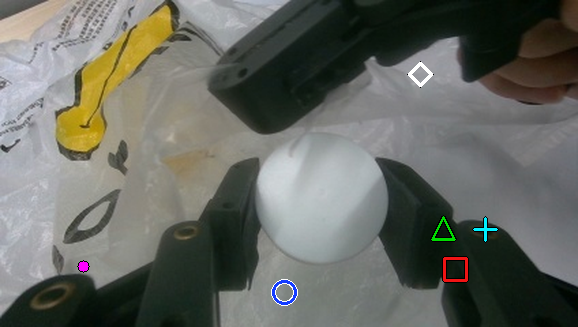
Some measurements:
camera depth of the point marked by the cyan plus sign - 7 centimetres
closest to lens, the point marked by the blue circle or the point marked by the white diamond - the point marked by the blue circle
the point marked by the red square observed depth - 7 centimetres
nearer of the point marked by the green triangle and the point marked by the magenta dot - the point marked by the green triangle
